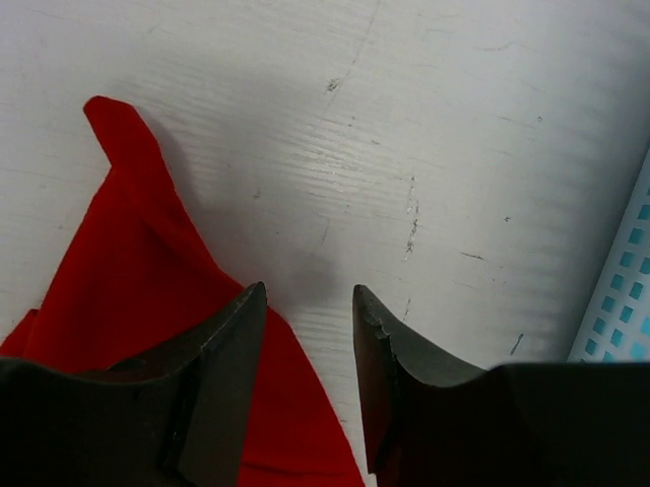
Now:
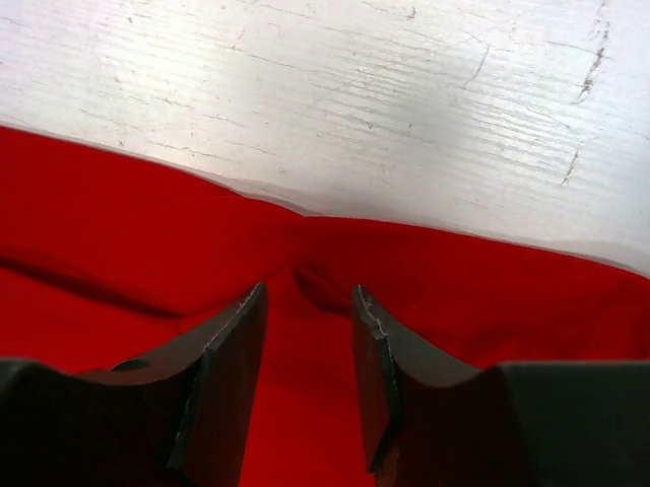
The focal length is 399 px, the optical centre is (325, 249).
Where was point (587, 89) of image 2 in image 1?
[410, 250]
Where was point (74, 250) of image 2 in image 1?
out of view
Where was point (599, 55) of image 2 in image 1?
[415, 225]
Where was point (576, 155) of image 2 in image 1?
[409, 300]
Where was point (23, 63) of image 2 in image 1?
out of view
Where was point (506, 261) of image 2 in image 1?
hidden
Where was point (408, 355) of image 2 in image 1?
on the gripper
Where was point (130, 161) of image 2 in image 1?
out of view
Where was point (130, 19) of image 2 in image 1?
out of view
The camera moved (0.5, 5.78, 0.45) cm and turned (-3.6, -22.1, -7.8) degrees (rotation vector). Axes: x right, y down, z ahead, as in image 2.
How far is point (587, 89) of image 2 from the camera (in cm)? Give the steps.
Match in image 1: (410, 250)
Lens distortion: small
Corrected for the turn = (410, 250) rotated by (3.6, 22.1, 7.8) degrees = (596, 248)
Disparity in y = 248 - 89 = 159 px
Pixels from centre = 248 - 249 = -1 px
Depth = (focal length · move down - pixels from centre · move ahead) / disparity = (399 · 5.78 - (-1) · 0.45) / 159 = (2306.22 - (-0.45)) / 159 = 2306.67 / 159 = 14.5 cm
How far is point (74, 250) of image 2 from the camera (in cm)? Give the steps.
Match in image 1: out of view, so can't triangulate
Estimated depth ≈ 21.4 cm
